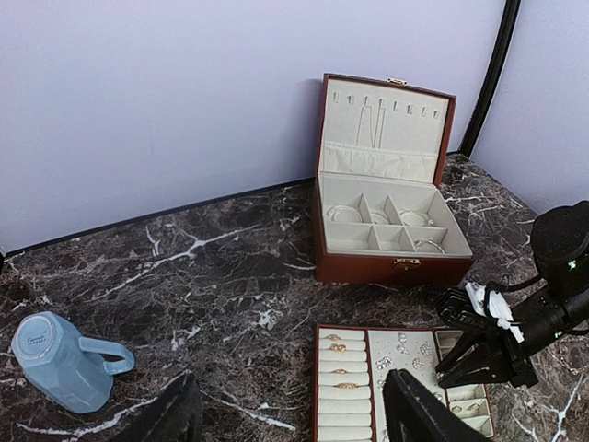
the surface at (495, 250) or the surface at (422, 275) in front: surface at (422, 275)
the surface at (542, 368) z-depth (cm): 32
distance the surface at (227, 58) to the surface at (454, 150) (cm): 73
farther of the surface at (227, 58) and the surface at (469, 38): surface at (469, 38)
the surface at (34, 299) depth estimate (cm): 35
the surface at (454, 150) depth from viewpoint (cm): 85
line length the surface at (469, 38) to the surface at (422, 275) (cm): 59
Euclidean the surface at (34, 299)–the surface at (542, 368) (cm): 75
